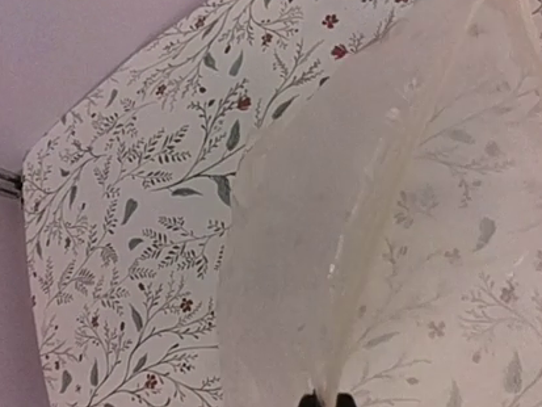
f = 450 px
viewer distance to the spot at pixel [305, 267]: 34.9 cm
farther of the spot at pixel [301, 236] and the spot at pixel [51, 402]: the spot at pixel [51, 402]
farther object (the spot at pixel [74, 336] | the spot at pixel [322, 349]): the spot at pixel [74, 336]
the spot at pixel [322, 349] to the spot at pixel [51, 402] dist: 38.3 cm
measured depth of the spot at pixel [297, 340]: 33.3 cm
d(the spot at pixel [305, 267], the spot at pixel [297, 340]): 5.8 cm
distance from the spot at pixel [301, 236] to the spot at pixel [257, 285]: 5.4 cm
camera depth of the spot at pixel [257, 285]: 36.5 cm
